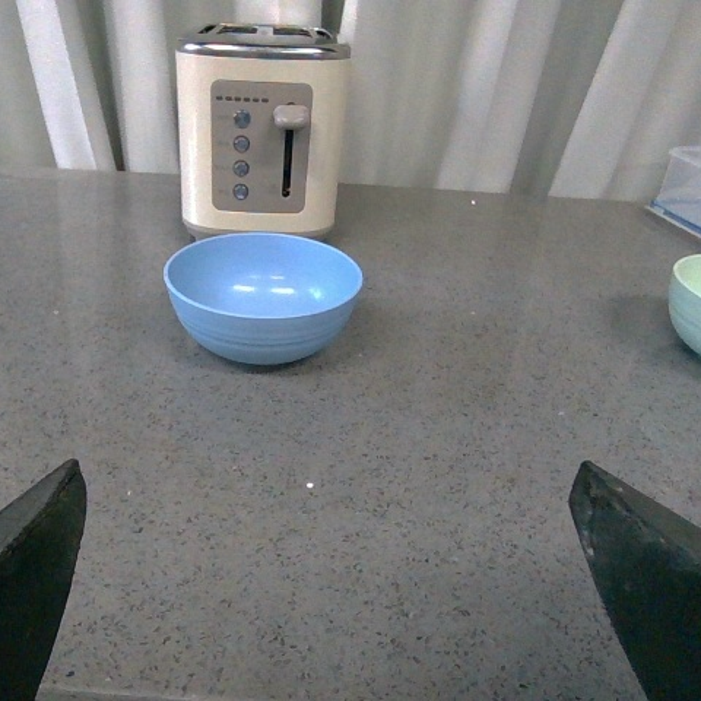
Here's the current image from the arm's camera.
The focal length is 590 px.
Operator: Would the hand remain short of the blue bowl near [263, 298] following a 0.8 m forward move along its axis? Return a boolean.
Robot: False
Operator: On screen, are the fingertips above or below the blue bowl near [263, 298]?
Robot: Below.
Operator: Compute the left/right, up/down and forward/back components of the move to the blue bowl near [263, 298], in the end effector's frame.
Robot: Left by 0.012 m, down by 0.118 m, forward by 0.341 m.
